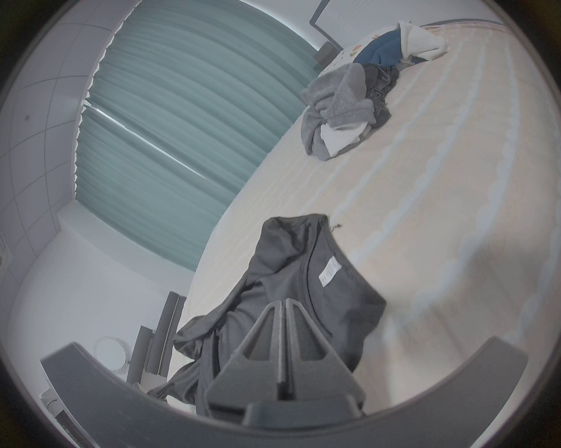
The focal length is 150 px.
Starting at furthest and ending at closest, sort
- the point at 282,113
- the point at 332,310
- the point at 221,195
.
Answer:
the point at 221,195 → the point at 282,113 → the point at 332,310

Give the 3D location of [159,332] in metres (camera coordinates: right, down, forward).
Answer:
(-1.554, 1.399, 1.355)

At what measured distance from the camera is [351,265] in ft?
0.494

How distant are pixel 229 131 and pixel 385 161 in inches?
58.52

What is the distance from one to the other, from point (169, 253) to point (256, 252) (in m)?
2.465

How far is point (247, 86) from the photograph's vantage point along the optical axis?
1.040m

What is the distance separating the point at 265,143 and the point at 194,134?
2.320 ft

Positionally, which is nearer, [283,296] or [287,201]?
[283,296]

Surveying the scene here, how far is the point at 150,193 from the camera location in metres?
1.479

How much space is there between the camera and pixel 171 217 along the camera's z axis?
1.711 metres

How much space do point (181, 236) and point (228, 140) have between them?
144.2cm

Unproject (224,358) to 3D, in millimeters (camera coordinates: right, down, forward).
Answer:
(-107, 257, 220)

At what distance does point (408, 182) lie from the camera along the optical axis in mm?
135

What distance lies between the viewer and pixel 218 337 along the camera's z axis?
0.945 ft

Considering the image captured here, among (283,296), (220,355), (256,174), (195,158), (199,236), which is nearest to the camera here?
(283,296)

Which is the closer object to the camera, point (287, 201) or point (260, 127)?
point (287, 201)

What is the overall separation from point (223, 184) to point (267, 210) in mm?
1316

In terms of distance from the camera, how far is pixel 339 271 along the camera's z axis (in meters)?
0.157

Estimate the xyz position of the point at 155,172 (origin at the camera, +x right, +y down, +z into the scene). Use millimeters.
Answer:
(-1403, -583, 1358)

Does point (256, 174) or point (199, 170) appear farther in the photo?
point (199, 170)

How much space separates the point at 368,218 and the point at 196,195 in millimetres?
1810

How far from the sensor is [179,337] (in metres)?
0.307

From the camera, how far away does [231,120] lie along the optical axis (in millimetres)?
1202
